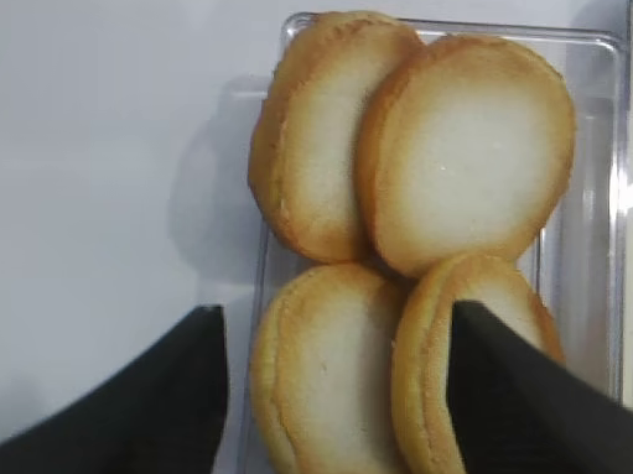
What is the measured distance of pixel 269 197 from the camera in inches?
8.44

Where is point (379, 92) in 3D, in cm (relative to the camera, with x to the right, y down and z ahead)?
(2.3, -5.4, 22.4)

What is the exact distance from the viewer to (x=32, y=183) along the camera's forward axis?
29.4 centimetres

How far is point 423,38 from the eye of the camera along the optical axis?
284 mm

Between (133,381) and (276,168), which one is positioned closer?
(133,381)

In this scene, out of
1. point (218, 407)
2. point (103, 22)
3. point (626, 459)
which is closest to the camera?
point (626, 459)

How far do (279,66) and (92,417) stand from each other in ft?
0.548

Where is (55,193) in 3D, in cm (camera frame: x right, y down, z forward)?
(-12.4, -2.1, 29.2)

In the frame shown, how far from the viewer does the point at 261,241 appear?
28.1 centimetres

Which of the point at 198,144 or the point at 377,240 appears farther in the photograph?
the point at 198,144

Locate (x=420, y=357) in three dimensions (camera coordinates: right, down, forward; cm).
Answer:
(3.4, 3.9, 19.8)

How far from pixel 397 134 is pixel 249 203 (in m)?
0.093

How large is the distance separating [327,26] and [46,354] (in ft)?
0.634

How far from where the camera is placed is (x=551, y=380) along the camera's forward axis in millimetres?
86

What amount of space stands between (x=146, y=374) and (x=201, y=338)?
1.4cm

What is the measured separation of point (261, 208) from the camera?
222mm

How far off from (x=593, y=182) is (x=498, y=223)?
0.060 meters

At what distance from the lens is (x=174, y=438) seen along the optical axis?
0.088 meters

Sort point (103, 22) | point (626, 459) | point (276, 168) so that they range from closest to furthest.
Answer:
point (626, 459)
point (276, 168)
point (103, 22)

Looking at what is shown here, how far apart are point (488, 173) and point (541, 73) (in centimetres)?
4.5

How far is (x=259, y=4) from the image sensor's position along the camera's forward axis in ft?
0.969

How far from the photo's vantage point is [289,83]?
21.2 cm

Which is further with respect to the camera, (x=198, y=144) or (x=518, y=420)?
(x=198, y=144)
